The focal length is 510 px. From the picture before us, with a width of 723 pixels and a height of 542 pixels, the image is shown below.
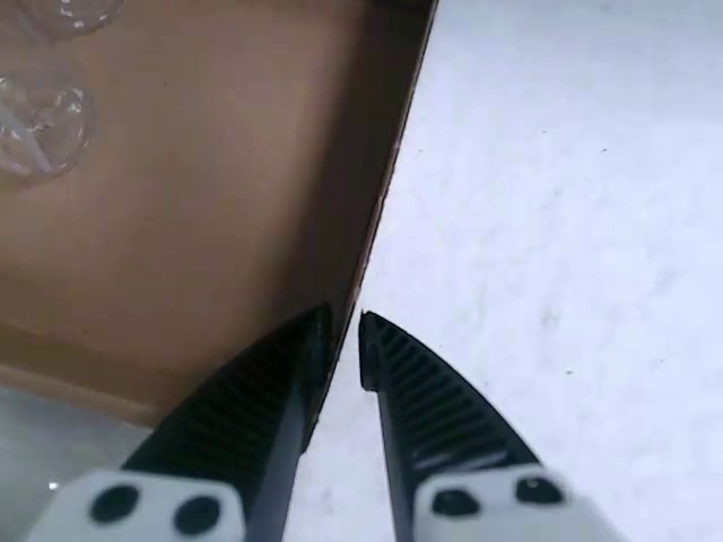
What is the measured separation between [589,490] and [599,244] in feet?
0.25

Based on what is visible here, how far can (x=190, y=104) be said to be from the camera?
0.17 meters

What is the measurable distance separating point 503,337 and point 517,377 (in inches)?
0.51

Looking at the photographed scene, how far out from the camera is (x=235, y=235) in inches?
6.34

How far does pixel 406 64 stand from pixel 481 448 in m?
0.14

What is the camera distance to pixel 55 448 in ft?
0.49

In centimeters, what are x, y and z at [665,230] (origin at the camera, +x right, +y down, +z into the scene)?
(9.6, -1.3, 16.7)

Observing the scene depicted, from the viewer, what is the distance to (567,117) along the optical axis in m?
0.17

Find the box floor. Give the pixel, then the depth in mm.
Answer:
(203, 192), 163 mm

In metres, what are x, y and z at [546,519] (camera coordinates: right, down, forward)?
(0.025, 0.036, 0.074)

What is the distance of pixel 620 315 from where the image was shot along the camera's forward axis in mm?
161

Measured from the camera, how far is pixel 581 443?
0.504ft

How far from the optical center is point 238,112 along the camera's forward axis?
0.17 meters

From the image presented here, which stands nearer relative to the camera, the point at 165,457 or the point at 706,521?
the point at 165,457

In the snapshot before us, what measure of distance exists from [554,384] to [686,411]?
40 millimetres

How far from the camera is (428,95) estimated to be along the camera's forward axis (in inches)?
6.92
